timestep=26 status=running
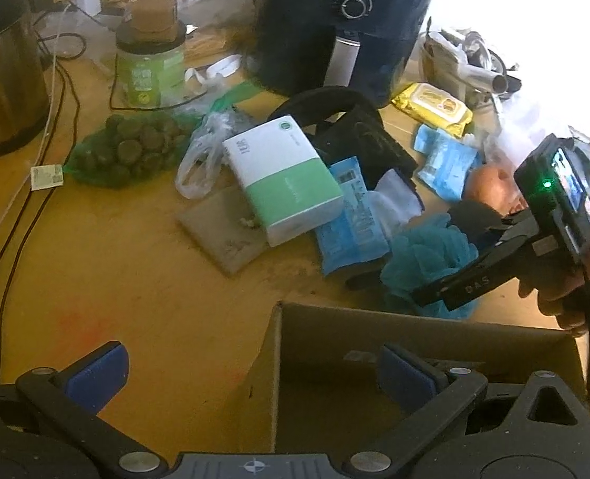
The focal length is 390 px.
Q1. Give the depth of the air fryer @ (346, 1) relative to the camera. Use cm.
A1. 44.6 cm

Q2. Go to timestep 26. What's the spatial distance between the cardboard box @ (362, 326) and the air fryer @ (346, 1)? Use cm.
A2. 42.3 cm

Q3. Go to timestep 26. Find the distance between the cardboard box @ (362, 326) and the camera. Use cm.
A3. 24.8 cm

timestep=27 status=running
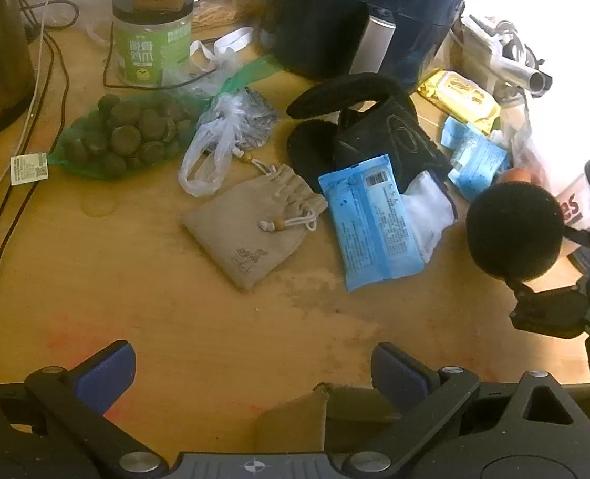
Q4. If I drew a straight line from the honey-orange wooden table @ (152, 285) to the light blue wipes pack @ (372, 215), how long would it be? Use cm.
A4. 22.5 cm

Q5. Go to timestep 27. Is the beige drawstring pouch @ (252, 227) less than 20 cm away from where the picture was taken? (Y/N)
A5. N

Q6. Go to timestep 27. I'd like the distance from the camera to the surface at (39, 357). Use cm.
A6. 27.8 cm

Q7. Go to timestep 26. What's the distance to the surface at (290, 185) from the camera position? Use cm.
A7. 41.2 cm

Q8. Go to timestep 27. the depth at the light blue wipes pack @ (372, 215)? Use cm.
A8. 39.1 cm

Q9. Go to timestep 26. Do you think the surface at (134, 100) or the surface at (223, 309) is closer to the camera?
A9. the surface at (223, 309)

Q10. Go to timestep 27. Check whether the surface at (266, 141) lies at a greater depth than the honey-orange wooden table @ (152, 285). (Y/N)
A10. Y

